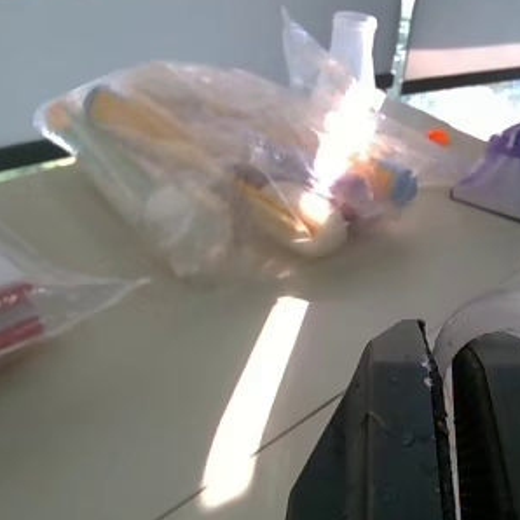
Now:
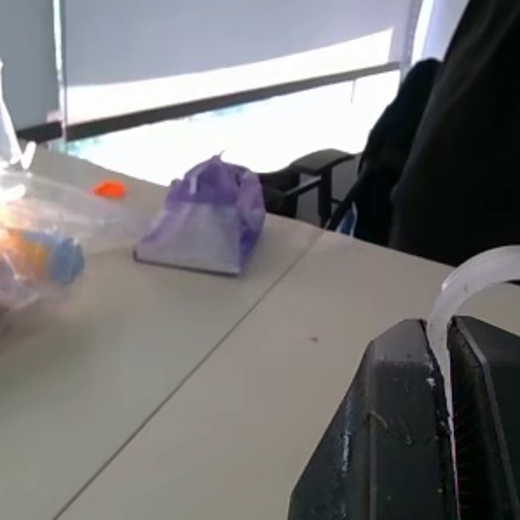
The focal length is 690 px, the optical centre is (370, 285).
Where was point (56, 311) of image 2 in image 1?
[388, 227]
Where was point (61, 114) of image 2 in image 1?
[399, 68]
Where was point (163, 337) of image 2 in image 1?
[466, 262]
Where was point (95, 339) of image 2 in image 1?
[414, 253]
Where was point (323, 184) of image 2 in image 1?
out of view
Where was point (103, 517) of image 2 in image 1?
hidden
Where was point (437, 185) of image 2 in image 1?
out of view
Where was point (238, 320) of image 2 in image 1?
out of view
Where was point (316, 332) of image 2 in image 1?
out of view
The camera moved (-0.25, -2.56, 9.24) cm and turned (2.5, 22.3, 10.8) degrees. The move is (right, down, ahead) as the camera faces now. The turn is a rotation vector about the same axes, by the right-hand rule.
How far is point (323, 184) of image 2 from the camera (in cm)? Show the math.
In image 1: out of view, so can't triangulate
Depth ≈ 129.3 cm
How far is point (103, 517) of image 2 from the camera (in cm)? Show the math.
In image 1: hidden, so can't triangulate
Depth ≈ 35.5 cm
